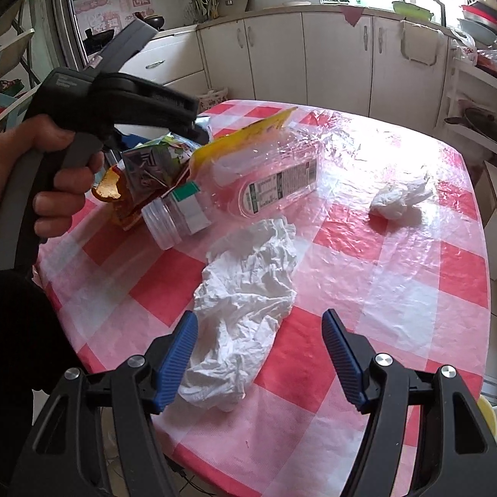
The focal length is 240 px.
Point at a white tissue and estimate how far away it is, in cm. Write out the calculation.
Pixel: (244, 297)
Opposite edges: (194, 298), (280, 323)
Size in pixels = √((280 - 194)² + (323 - 298)²) = 90 px
True size ≈ 5.2 cm
Distance = focal length · true size / size in pixels = 240 · 5.2 / 90 = 13.9 cm
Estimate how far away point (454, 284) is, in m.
0.14
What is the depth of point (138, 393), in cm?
5.8
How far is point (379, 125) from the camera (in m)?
0.31
